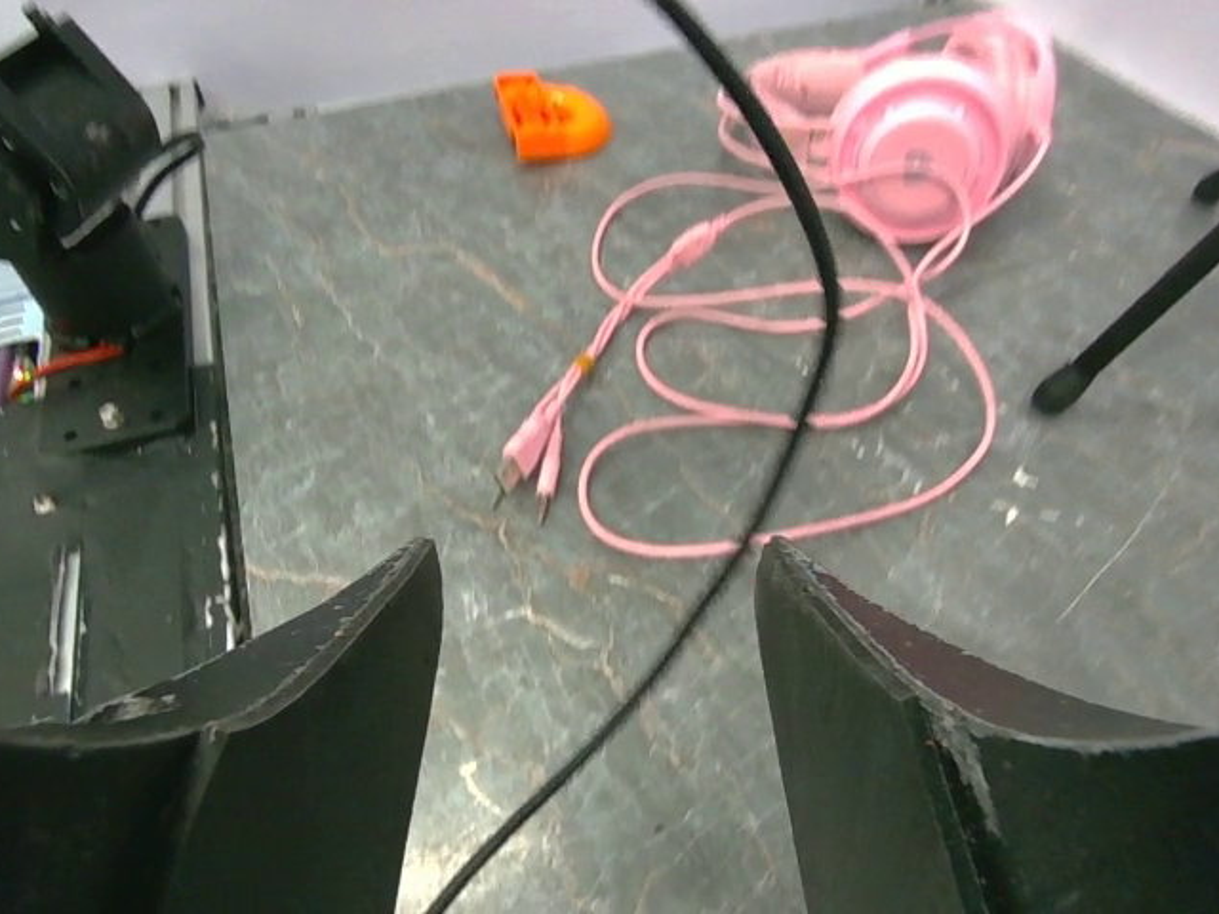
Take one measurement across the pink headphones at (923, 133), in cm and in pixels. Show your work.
Physical size ≈ 14.5 cm
Endpoints: (800, 159), (1054, 106)
Size in the image = √((1054 - 800)² + (159 - 106)²) = 259 px
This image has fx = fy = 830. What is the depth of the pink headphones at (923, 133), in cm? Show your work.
Distance from the camera = focal length · physical size / size in the image = 830 · 14.5 / 259 = 46.5 cm
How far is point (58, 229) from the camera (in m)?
0.372
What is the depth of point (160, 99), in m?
0.646
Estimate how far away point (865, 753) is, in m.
0.087
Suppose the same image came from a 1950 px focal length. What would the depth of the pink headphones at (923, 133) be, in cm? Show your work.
Distance from the camera = focal length · physical size / size in the image = 1950 · 14.5 / 259 = 109.2 cm
